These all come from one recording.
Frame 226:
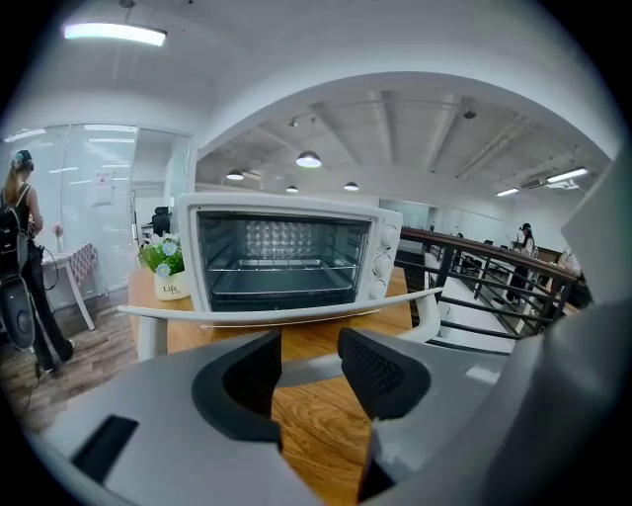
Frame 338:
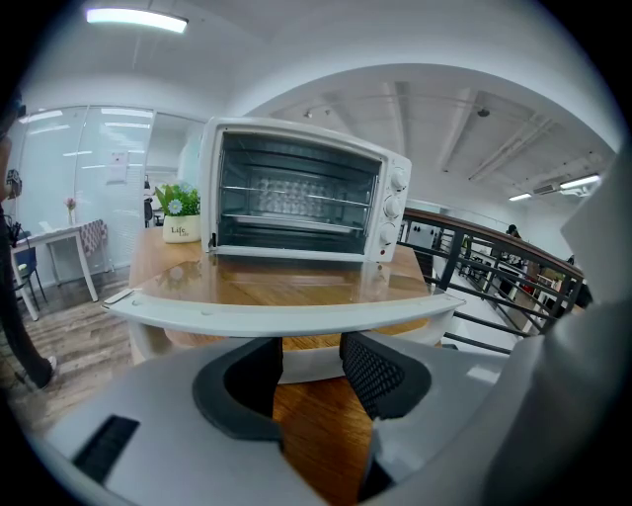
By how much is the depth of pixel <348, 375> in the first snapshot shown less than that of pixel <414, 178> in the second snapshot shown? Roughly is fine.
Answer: 171 inches
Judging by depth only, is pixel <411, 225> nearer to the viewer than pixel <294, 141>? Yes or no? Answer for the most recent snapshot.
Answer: no
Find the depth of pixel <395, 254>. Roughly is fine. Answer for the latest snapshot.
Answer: 21 inches
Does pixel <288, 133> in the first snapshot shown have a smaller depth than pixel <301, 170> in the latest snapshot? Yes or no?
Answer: no
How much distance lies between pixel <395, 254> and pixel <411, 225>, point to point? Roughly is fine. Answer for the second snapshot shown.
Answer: 283 inches
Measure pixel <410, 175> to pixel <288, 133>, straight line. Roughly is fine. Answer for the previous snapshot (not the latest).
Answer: 163 inches
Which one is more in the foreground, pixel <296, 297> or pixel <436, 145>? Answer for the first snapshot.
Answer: pixel <296, 297>
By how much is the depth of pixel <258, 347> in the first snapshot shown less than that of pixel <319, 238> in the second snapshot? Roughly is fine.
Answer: 10 inches
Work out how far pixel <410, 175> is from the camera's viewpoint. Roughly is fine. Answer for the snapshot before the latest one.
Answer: 171 inches
